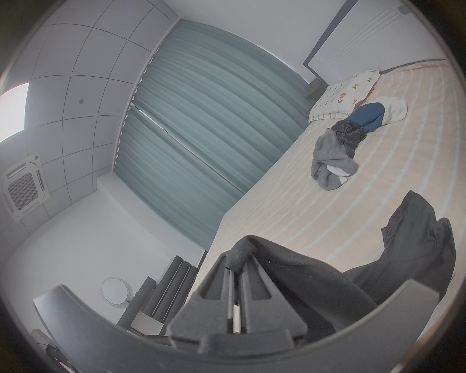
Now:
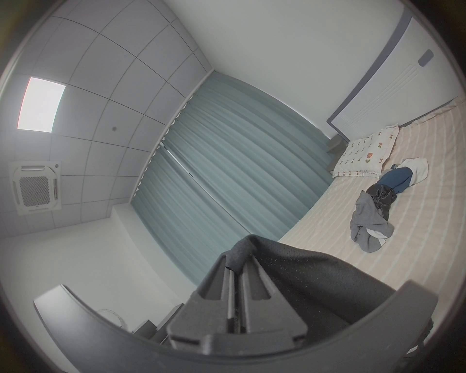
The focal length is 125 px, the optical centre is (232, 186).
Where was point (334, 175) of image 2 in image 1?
[310, 120]
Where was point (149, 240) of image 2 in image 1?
[137, 203]
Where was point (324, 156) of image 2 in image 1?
[303, 101]
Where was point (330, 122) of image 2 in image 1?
[307, 64]
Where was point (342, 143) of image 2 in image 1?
[321, 88]
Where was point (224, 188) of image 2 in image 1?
[198, 138]
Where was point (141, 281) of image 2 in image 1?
[136, 243]
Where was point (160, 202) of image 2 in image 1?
[140, 163]
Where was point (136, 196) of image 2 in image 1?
[117, 163]
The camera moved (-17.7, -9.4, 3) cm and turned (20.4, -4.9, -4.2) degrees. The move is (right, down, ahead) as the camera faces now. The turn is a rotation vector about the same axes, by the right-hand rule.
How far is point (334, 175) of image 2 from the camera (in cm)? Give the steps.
In image 1: (310, 120)
Lens distortion: too large to triangulate
Depth ≈ 109.5 cm
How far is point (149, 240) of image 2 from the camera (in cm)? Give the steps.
In image 1: (137, 203)
Lens distortion: too large to triangulate
Depth ≈ 214.2 cm
